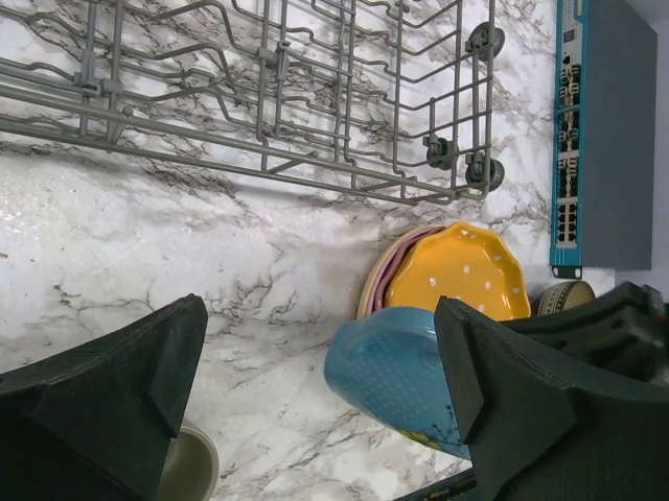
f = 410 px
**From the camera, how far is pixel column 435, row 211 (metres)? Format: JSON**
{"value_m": 0.456}

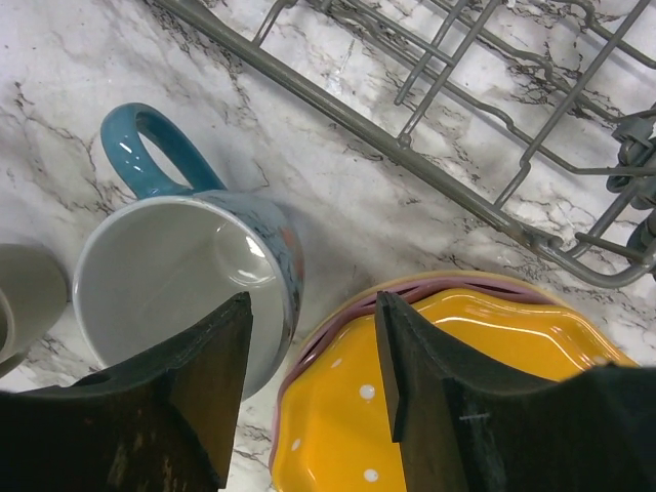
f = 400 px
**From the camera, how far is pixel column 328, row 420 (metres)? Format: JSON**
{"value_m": 0.217}

